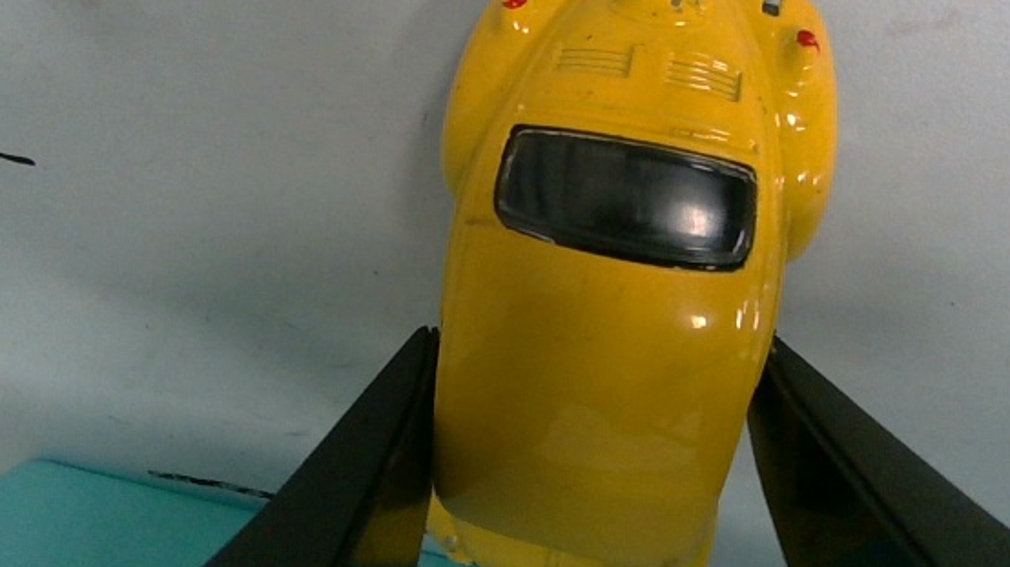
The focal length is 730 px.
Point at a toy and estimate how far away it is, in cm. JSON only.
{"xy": [642, 121], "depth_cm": 7.6}
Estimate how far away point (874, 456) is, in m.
0.072
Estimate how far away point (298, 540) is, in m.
0.063
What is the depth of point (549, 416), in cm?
7.8
